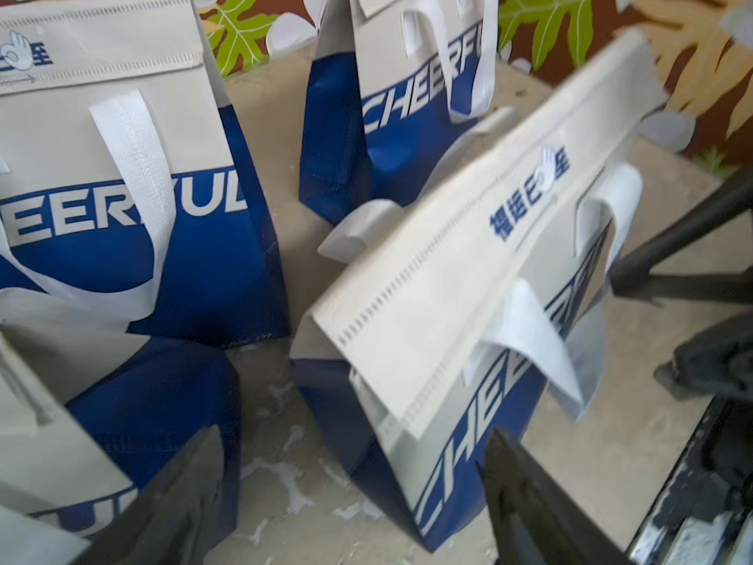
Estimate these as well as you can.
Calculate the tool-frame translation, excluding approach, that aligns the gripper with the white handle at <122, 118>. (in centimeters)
11.9 left and 5.5 up
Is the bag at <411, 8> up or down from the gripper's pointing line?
up
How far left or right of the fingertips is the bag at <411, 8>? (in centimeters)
4.1 right
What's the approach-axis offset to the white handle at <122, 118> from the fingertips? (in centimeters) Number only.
13.4
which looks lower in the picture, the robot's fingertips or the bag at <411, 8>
the robot's fingertips
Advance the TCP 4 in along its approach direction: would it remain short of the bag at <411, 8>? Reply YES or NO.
YES
